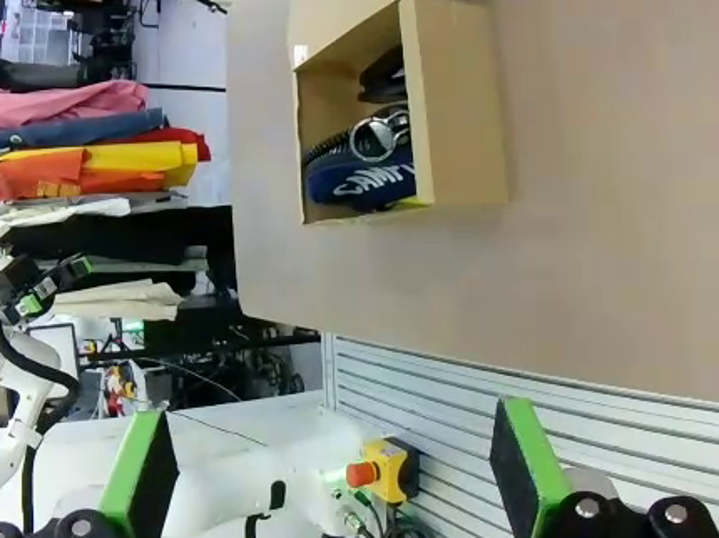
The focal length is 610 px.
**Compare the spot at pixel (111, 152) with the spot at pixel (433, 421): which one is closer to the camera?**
spot at pixel (433, 421)

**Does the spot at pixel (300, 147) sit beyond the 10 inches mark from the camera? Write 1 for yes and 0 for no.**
1

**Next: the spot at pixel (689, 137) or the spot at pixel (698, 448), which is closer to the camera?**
spot at pixel (689, 137)

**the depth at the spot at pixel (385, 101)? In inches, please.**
25.0

